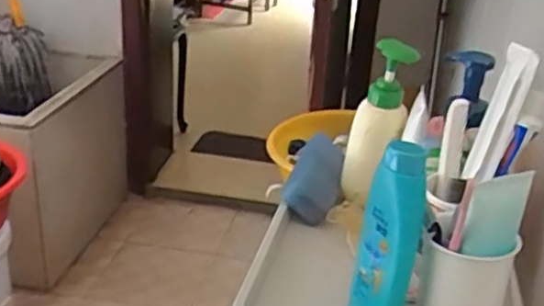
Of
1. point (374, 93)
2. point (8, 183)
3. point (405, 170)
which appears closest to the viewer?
point (405, 170)

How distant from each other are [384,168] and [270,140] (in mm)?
870

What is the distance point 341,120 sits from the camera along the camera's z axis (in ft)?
4.536

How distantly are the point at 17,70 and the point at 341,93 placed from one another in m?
1.071

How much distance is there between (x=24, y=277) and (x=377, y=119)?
1.617 metres

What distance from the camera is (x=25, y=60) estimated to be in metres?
2.286

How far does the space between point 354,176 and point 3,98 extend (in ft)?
6.038

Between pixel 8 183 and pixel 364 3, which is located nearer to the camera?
pixel 8 183

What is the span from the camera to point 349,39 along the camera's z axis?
88.12 inches

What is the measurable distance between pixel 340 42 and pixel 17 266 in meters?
1.211

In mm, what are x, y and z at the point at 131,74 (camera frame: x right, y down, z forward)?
(-482, -268, 2428)

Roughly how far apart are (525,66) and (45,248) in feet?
5.890

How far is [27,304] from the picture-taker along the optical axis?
6.715ft

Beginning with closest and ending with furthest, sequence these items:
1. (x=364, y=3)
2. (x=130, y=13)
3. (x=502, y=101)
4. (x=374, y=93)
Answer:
(x=502, y=101) < (x=374, y=93) < (x=364, y=3) < (x=130, y=13)

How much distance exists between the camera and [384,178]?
1.714 feet

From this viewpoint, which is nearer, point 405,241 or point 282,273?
point 405,241

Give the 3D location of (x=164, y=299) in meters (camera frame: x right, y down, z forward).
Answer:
(-0.316, 0.431, 2.054)

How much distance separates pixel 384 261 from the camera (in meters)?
0.535

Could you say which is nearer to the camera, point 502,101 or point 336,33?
point 502,101

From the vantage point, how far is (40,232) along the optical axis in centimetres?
205.0

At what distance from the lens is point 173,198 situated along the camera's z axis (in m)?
2.520

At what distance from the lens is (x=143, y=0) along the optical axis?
2295mm

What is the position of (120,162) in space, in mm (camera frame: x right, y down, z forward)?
(-521, 32, 2426)
